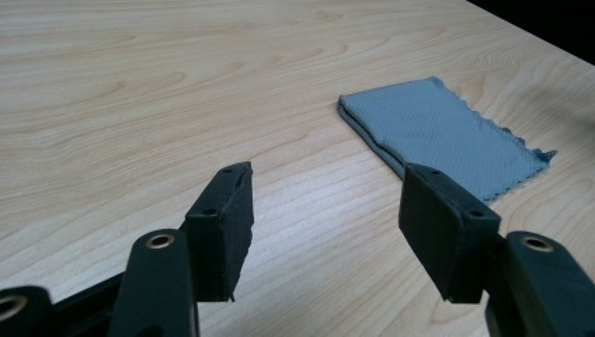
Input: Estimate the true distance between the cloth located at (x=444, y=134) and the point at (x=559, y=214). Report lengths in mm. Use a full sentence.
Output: As the crow flies, the cloth located at (x=444, y=134) to the point at (x=559, y=214) is 91 mm.
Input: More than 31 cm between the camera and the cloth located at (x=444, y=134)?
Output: no
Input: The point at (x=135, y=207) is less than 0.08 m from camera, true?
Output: no
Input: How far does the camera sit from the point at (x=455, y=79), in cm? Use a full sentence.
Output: The point at (x=455, y=79) sits 30.9 cm from the camera.
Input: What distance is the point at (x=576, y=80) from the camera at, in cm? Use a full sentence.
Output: The camera sees the point at (x=576, y=80) at a depth of 36.9 cm.
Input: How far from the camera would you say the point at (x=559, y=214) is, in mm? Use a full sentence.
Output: From where the picture was taken, the point at (x=559, y=214) is about 205 mm away.
